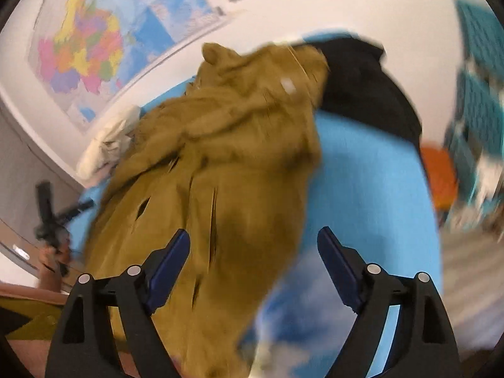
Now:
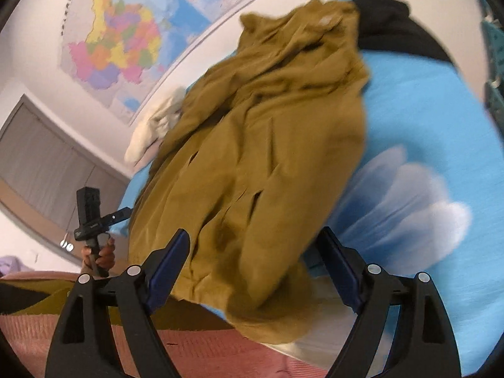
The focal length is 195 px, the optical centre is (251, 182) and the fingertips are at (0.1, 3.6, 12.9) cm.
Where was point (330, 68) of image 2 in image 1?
[281, 146]
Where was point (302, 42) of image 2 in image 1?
[257, 108]
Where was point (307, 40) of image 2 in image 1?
[263, 106]
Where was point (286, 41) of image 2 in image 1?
[244, 93]
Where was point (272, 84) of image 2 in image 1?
[220, 150]
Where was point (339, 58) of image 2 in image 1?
[293, 135]
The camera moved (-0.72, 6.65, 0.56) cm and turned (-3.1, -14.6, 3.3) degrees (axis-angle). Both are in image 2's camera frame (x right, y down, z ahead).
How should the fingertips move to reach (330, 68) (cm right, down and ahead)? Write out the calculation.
In image 1: (281, 146)
Lens distortion: too large to triangulate
Estimated depth ≈ 15.4 cm
Right of the camera ≈ 7.7 cm
Down from the camera ≈ -11.0 cm
Offset = (right, down, depth) − fingertips = (7.7, -11.0, 15.4) − (0.1, 3.6, 12.9) = (7.6, -14.6, 2.5) cm
Is that point where the fingertips would close? no
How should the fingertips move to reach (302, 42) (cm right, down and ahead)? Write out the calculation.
In image 1: (257, 108)
Lens distortion: too large to triangulate
Estimated depth ≈ 18.4 cm
Right of the camera ≈ 6.2 cm
Down from the camera ≈ -16.9 cm
Offset = (right, down, depth) − fingertips = (6.2, -16.9, 18.4) − (0.1, 3.6, 12.9) = (6.1, -20.5, 5.5) cm
Is that point where the fingertips would close? no
